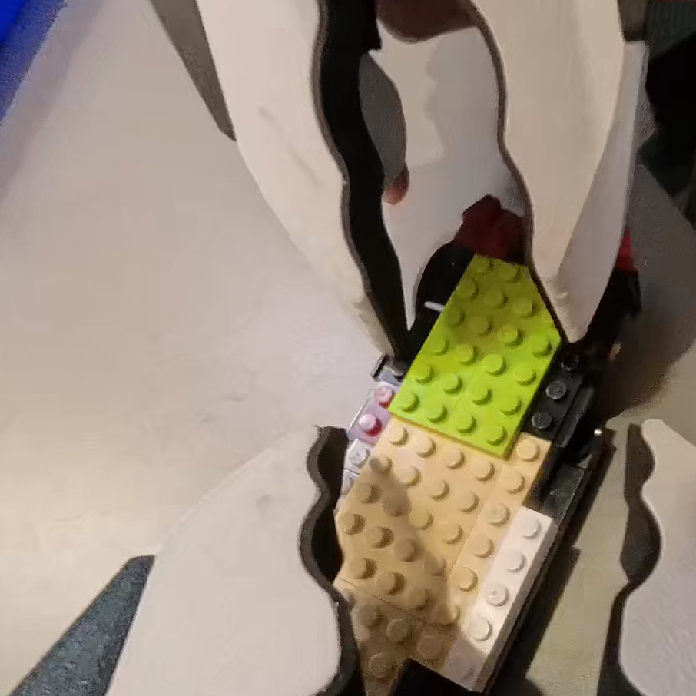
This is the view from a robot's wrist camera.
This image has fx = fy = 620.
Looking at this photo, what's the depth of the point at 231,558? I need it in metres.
About 0.090 metres

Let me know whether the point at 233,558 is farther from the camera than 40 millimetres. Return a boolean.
True

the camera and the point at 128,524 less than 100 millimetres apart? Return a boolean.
False

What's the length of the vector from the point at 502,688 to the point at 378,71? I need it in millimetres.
About 158 millimetres

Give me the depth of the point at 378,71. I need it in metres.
About 0.179 metres

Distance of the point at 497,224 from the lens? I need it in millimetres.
About 165 millimetres

